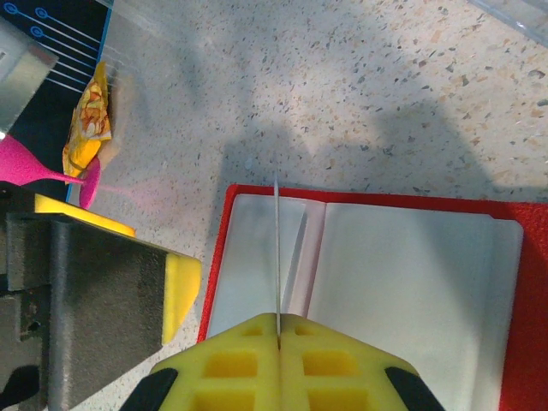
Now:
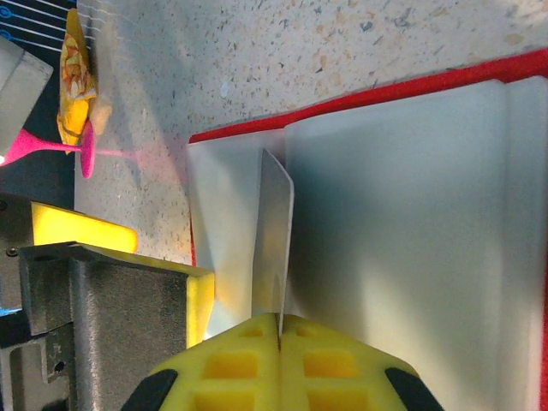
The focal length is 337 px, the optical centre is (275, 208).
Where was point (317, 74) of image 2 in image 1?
[327, 170]
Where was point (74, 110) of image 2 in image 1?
[86, 147]
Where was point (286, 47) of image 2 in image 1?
[305, 146]
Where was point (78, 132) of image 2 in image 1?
[83, 166]
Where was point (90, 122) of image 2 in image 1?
[98, 160]
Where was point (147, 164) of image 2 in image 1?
[161, 209]
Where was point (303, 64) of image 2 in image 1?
[317, 161]
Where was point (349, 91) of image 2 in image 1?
[349, 187]
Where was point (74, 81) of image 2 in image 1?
[91, 122]
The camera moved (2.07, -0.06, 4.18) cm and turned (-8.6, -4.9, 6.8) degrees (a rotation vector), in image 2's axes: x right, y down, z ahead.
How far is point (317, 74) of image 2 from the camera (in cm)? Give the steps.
In image 1: (327, 170)
Lens distortion: small
Corrected for the turn = (327, 170) rotated by (8.6, 4.9, -6.8) degrees = (351, 108)
Parallax in x = 351 − 317 = 34 px
Pixels from centre = 351 − 275 = 76 px
Depth = (focal length × move right − pixels from centre × move ahead) / parallax = (337 × 2.07 − 76 × 4.18) / 34 = (697.59 − 317.68) / 34 = 379.91 / 34 = 11.2 cm
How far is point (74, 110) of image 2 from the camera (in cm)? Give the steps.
In image 1: (86, 147)
Lens distortion: small
Corrected for the turn = (86, 147) rotated by (8.6, 4.9, -6.8) degrees = (108, 118)
Parallax in x = 108 − 74 = 34 px
Pixels from centre = 108 − 275 = -167 px
Depth = (focal length × move right − pixels from centre × move ahead) / parallax = (337 × 2.07 − (-167) × 4.18) / 34 = (697.59 − (-698.06)) / 34 = 1395.65 / 34 = 41.0 cm
